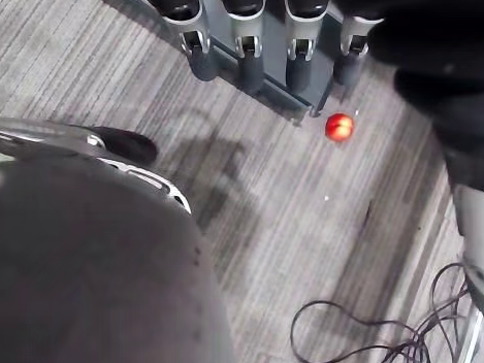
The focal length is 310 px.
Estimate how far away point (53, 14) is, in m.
0.51
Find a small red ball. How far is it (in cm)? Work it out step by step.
Position in the image: (340, 127)
Opposite edges: (325, 127), (353, 127)
Size in pixels = 353 - 325 = 28 px
Actual size: about 5.9 cm
Distance = focal length * actual size / size in pixels = 310 * 5.9 / 28 = 65.3 cm
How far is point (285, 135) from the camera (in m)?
0.67
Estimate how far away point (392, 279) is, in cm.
79.7
